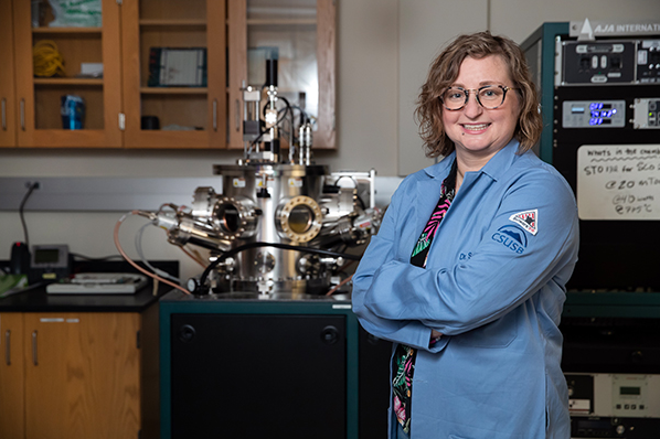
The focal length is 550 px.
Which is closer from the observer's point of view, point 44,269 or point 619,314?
point 619,314

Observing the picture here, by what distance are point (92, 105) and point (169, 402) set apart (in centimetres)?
132

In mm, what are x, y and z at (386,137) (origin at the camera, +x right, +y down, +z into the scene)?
(252, -365, 2426)

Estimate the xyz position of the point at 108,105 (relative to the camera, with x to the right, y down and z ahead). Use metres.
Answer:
(-0.90, -0.47, 2.23)

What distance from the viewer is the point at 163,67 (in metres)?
2.26

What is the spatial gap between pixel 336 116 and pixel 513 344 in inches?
61.2

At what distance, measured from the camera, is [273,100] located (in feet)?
5.92

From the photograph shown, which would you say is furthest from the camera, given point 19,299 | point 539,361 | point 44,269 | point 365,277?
point 44,269

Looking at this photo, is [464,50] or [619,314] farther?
[619,314]

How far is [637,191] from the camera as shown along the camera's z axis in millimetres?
1563

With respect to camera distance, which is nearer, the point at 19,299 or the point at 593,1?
the point at 19,299

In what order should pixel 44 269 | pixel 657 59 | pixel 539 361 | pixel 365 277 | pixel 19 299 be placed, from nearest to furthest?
pixel 539 361 < pixel 365 277 < pixel 657 59 < pixel 19 299 < pixel 44 269

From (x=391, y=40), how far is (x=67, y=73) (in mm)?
1380

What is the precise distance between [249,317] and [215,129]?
0.91 meters

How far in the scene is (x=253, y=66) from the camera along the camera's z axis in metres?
2.21

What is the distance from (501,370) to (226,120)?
1607 millimetres

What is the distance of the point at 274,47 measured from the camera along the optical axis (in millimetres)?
2209

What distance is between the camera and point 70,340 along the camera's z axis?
184 cm

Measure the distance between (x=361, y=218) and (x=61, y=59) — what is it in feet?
4.87

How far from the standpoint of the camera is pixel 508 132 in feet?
3.48

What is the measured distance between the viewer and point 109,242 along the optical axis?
2.47 meters

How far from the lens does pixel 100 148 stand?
2.42 m

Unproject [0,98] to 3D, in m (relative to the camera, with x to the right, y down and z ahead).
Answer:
(-1.35, -0.49, 2.24)
